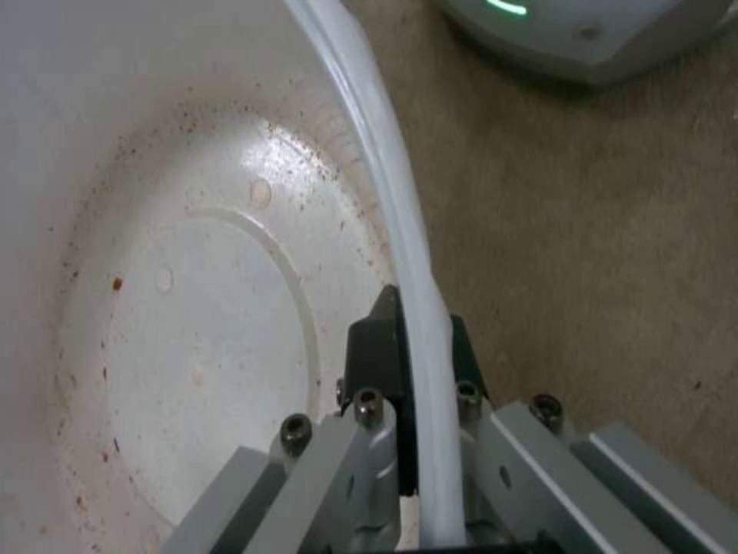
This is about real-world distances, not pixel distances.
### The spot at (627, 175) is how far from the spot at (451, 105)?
306 millimetres

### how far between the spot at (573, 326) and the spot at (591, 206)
154 millimetres

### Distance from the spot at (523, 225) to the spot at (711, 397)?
339 millimetres

